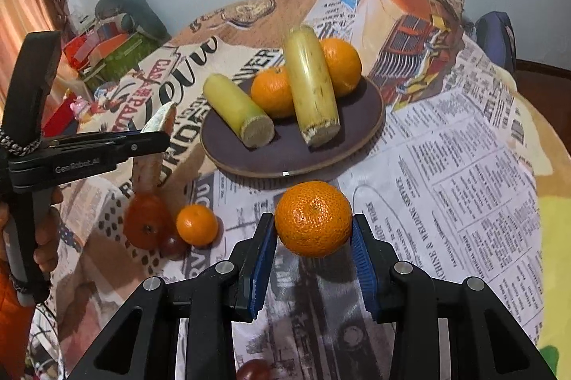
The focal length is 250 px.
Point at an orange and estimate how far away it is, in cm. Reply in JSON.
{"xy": [312, 217], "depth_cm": 10.4}
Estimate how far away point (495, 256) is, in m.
0.13
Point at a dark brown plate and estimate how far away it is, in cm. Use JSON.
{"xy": [286, 156], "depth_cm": 22.3}
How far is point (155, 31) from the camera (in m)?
1.18
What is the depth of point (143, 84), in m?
0.39
